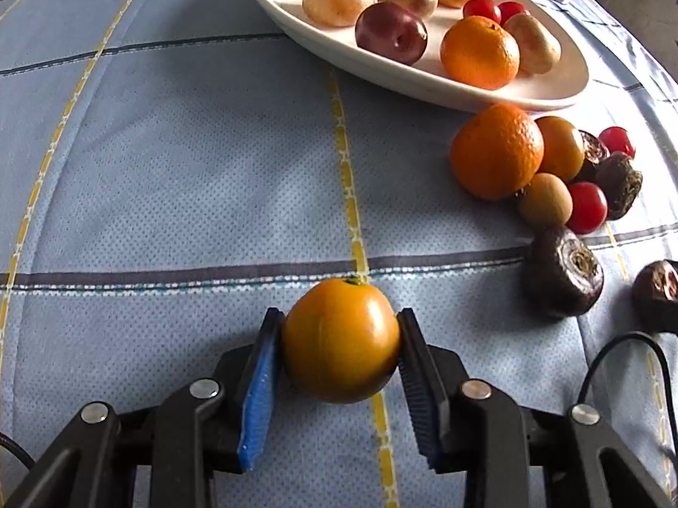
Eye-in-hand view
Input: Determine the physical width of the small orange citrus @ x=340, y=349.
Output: I'd estimate 3.5 centimetres.
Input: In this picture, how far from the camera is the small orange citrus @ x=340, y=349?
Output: It's 9.5 centimetres away.
